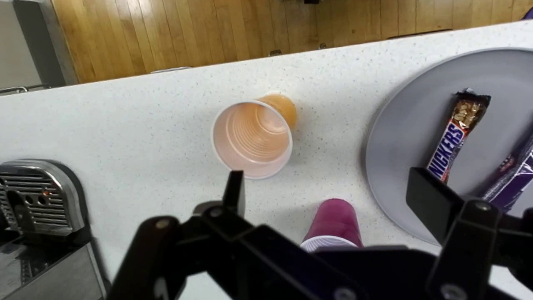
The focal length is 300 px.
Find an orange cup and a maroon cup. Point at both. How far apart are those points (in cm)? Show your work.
Orange cup: pixel (252, 139), depth ≈ 40.7 cm
Maroon cup: pixel (335, 218), depth ≈ 39.0 cm
Gap in the image plane ≈ 14.7 cm
Depth gap = 40.7 - 39.0 = 1.7 cm
Total distance = √(gap in the image plane² + depth gap²) = √(14.7² + 1.7²) = 14.8 cm
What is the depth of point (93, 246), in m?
0.629
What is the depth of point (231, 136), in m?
0.372
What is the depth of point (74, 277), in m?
0.575
